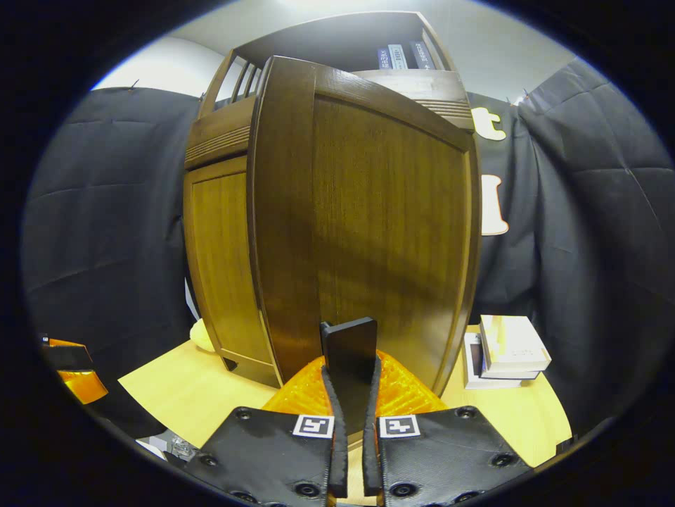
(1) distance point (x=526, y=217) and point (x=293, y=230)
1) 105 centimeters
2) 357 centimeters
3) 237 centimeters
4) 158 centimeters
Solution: 1
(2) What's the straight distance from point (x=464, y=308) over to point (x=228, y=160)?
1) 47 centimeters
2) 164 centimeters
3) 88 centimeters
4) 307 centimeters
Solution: 1
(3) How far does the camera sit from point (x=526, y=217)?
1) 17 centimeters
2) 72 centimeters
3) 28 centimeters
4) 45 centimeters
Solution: 2
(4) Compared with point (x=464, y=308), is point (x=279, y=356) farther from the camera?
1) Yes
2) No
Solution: 2
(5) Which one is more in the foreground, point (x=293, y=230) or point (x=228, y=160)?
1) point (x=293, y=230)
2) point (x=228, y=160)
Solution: 1
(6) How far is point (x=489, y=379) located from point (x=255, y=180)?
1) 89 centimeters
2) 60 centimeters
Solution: 2
